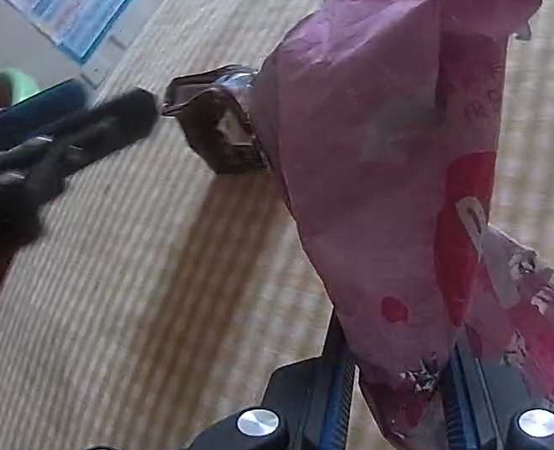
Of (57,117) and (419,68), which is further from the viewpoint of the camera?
(57,117)

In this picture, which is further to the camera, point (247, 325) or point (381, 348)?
point (247, 325)

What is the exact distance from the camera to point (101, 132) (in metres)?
0.16

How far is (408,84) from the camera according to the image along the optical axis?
8.0 centimetres

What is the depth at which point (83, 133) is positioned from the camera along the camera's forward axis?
15.7 cm

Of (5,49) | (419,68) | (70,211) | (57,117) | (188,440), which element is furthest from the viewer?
(5,49)

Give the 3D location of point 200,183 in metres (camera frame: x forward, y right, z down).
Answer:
(0.260, -0.039, -0.021)

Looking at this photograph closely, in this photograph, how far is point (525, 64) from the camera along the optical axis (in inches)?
7.20

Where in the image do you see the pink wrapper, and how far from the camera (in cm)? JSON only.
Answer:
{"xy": [417, 169], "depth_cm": 8.3}

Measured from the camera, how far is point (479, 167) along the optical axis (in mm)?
82

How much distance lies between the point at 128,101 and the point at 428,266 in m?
0.13

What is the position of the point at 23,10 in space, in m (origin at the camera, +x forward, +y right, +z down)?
(1.461, -0.868, -0.667)

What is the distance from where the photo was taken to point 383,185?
85 millimetres

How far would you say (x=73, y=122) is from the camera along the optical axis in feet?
0.52

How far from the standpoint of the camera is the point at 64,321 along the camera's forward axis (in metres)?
0.28

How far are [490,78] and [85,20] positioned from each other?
1.83m

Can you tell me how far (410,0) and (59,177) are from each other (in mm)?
107
